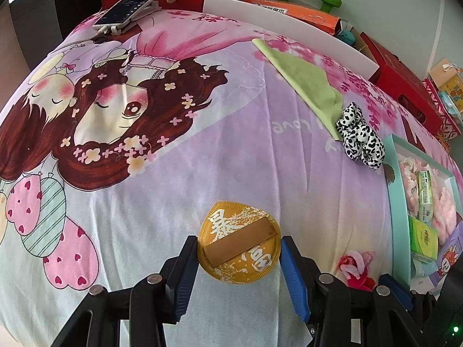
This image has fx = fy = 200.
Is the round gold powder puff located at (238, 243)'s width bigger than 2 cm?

Yes

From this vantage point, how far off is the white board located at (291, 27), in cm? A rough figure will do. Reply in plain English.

The white board located at (291, 27) has a depth from the camera of 30 cm.

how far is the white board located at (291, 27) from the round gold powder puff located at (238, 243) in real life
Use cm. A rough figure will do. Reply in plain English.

Straight-line distance, the round gold powder puff located at (238, 243) to the white board located at (291, 27): 42 cm.

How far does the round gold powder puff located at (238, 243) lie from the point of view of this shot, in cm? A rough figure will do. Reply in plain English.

As far as I can tell, the round gold powder puff located at (238, 243) is 11 cm from the camera.

